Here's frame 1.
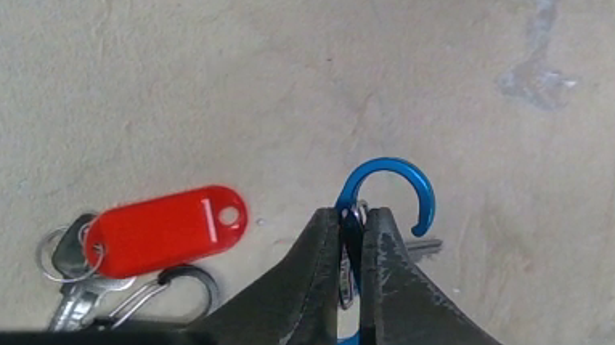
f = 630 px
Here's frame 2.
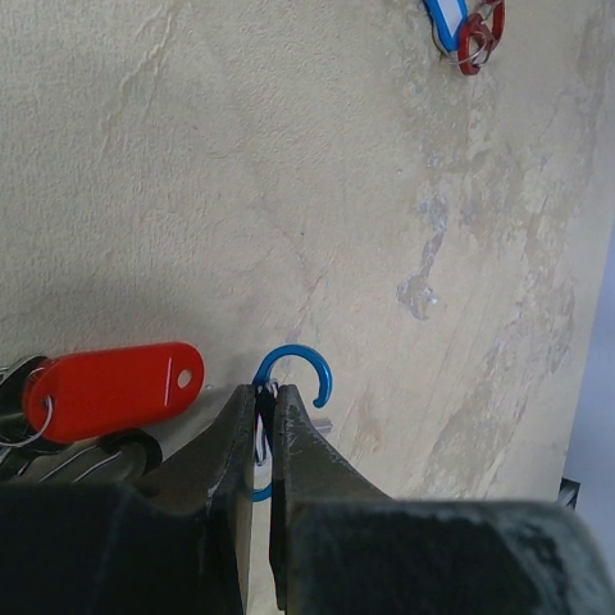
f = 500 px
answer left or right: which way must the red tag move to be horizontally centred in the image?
right

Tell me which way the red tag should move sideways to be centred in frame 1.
right

